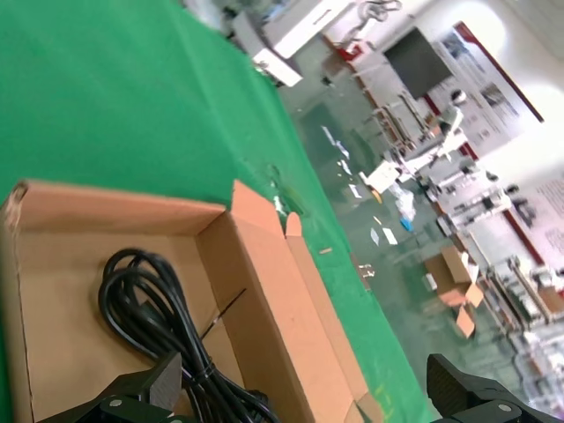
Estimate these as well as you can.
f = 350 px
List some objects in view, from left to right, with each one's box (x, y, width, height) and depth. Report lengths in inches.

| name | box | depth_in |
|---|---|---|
| open brown cardboard box | [1, 182, 381, 241] | 12.0 |
| black coiled cable | [98, 249, 181, 174] | 10.5 |
| white paper scrap | [382, 227, 15, 18] | 142.4 |
| black monitor screen | [384, 28, 67, 71] | 250.7 |
| white plastic bag | [389, 182, 27, 40] | 185.3 |
| open brown cardboard box | [425, 247, 59, 60] | 150.9 |
| wall poster | [428, 23, 116, 135] | 229.7 |

